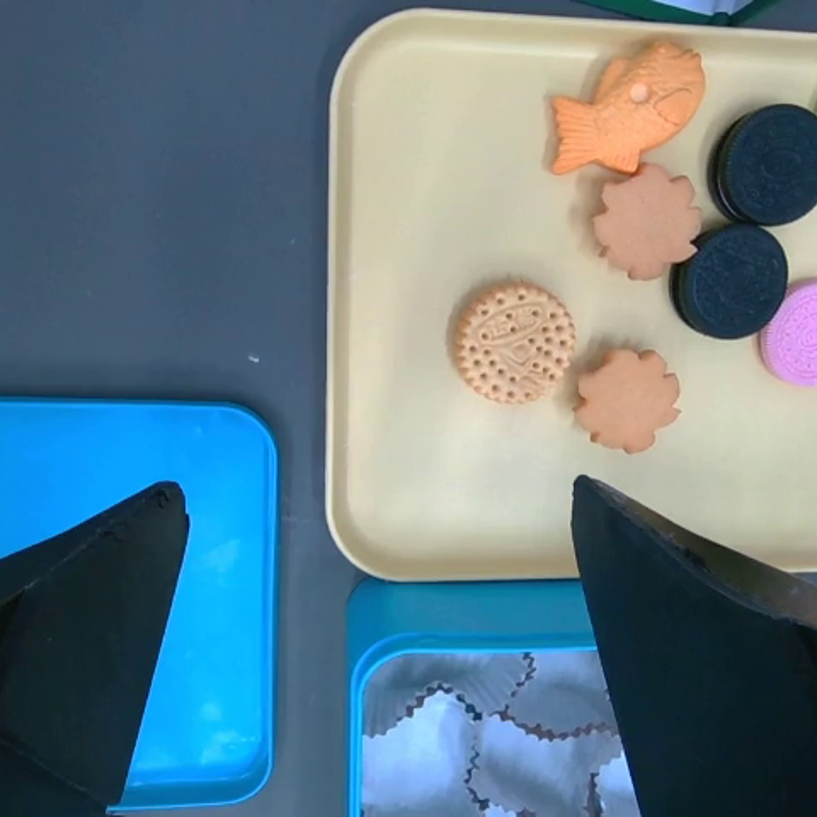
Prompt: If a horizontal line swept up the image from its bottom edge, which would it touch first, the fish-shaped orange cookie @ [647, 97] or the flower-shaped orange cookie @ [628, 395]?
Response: the flower-shaped orange cookie

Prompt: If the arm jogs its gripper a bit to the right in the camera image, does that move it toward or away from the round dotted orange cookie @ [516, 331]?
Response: toward

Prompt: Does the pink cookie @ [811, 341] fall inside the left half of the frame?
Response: no

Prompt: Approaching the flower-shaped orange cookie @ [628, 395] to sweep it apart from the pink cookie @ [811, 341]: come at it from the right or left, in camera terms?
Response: right

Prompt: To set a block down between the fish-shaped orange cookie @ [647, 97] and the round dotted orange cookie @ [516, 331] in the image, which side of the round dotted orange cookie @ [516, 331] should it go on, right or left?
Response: right

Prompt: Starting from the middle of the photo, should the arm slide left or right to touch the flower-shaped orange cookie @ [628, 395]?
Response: right

